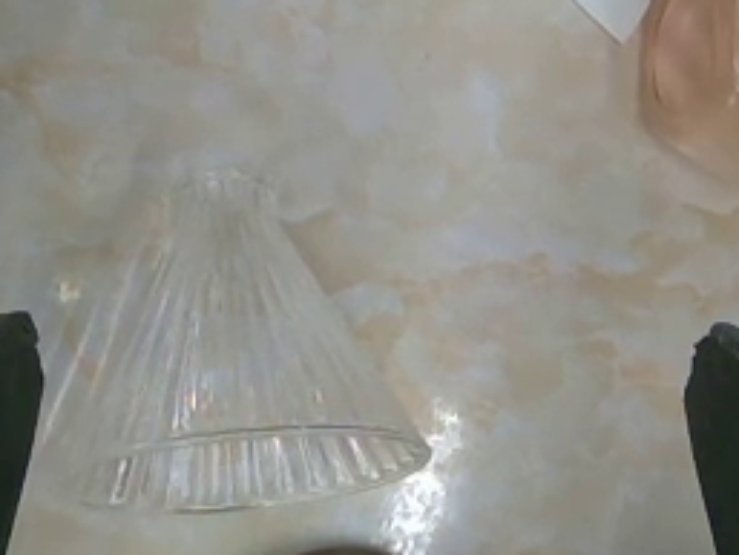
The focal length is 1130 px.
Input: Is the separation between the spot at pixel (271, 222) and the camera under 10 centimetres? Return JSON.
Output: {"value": false}
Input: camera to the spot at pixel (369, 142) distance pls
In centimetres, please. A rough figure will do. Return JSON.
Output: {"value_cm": 34}
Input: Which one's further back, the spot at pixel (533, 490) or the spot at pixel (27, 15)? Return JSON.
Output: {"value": "spot at pixel (533, 490)"}
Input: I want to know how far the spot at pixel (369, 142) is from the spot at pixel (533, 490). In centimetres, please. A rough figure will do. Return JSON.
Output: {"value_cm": 12}
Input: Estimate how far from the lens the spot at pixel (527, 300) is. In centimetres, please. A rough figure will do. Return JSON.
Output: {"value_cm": 36}
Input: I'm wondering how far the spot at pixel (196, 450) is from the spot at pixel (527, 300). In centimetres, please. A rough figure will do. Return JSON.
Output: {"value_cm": 11}
